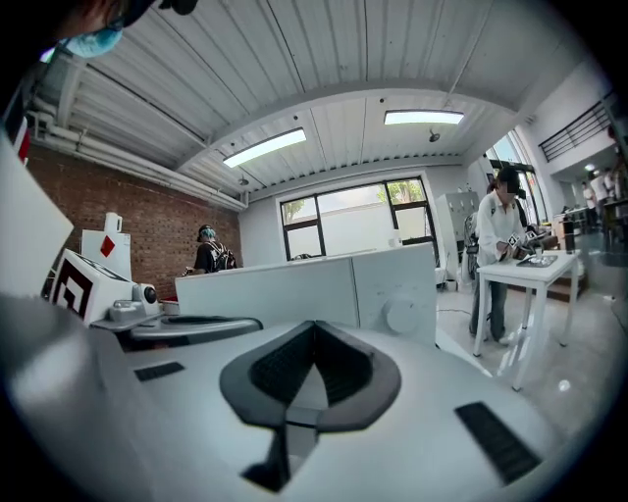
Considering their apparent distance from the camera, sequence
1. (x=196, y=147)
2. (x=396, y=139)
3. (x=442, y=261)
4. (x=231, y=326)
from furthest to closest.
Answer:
(x=442, y=261), (x=396, y=139), (x=196, y=147), (x=231, y=326)

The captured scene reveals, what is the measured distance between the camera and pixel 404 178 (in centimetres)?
297.5

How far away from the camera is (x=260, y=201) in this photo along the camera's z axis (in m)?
3.524

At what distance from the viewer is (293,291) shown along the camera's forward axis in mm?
174

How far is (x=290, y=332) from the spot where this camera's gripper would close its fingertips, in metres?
0.024

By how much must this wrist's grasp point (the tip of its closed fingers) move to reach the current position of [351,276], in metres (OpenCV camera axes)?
(0.048, -0.023, 0.053)

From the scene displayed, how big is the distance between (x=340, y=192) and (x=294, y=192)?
1.069 metres

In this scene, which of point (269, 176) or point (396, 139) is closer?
point (396, 139)

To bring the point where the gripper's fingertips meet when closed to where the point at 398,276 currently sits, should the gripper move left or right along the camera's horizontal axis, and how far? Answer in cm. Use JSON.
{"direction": "right", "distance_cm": 9.8}

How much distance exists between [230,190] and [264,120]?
224.0 centimetres

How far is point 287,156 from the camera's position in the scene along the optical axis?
2376 millimetres

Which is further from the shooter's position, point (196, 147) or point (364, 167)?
point (364, 167)

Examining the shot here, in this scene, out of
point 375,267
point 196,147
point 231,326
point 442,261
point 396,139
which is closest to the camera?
point 231,326

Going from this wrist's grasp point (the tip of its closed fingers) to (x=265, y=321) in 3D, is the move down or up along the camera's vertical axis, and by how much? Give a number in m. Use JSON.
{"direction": "down", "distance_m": 0.042}

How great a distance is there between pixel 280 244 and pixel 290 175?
1.588 metres

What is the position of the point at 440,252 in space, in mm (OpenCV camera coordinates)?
(2758, 68, 2694)

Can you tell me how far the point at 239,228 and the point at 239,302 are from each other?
12.943 feet

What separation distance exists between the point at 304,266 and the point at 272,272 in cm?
4.3

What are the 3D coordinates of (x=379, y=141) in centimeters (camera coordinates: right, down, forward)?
(115.4, -192.8, 218.5)

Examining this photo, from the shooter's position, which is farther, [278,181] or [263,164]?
[278,181]

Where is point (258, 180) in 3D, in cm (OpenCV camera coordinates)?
(-123.5, -151.2, 298.6)

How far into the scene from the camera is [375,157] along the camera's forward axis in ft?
8.730

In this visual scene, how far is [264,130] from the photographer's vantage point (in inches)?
67.31

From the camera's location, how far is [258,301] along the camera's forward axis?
0.603 ft

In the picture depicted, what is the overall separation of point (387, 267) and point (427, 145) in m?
3.713

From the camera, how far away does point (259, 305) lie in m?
0.183

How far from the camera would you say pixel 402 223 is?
3001 mm
